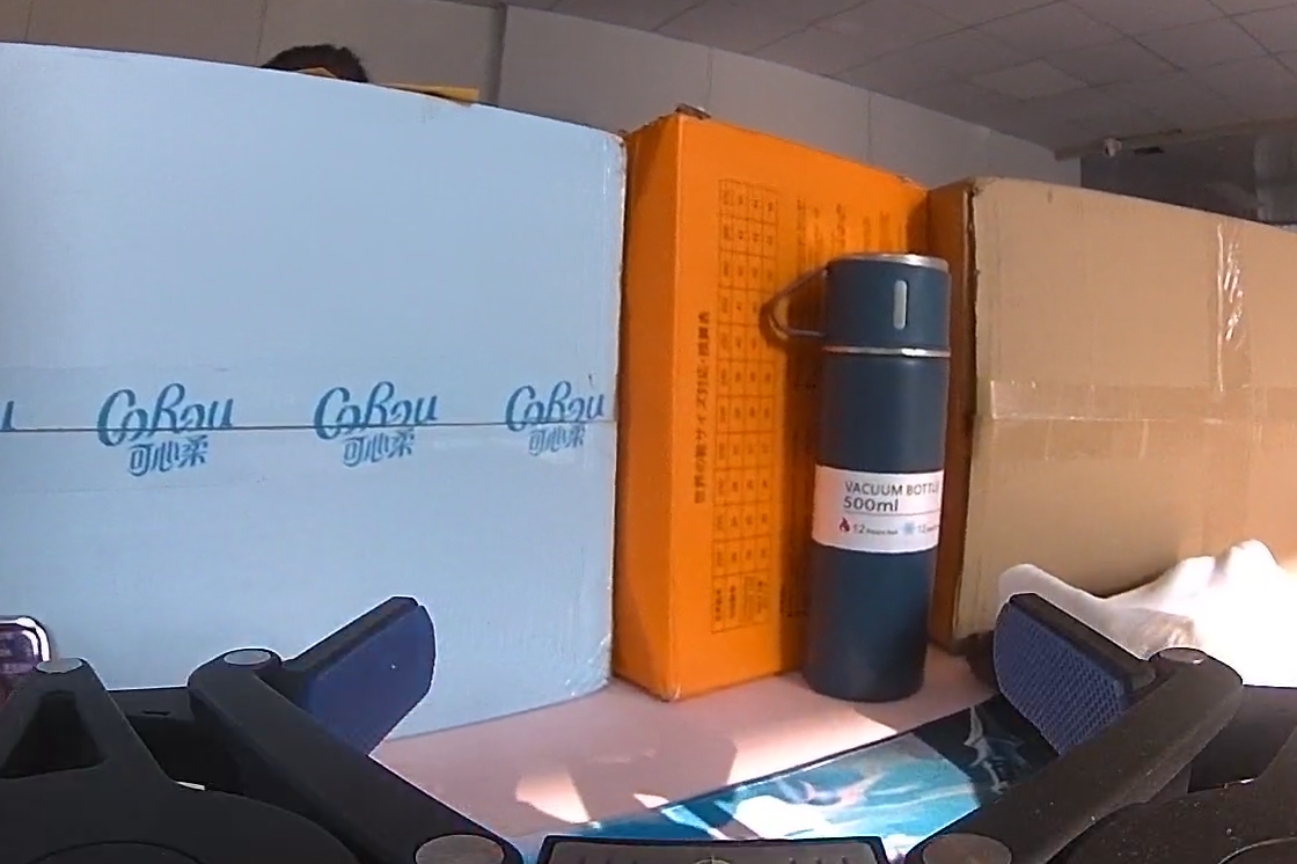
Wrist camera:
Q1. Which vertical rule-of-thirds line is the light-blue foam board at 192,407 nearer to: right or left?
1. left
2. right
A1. 1. left

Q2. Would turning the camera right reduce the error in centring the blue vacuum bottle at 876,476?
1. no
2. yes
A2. 2. yes

